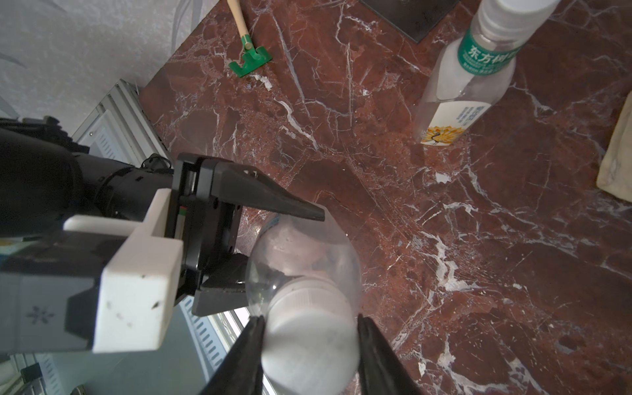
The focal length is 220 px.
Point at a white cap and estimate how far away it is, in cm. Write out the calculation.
Position in the image: (310, 354)
Edge pixels: (265, 331), (358, 342)
Apparent size = sqrt((358 - 265)^2 + (342 - 331)^2) = 94 px
Actual size ≈ 3.5 cm
Depth = focal length * actual size / apparent size = 220 * 3.5 / 94 = 8.2 cm
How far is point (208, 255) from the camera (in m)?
0.163
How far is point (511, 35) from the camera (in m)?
0.150
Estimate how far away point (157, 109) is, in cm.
48.6
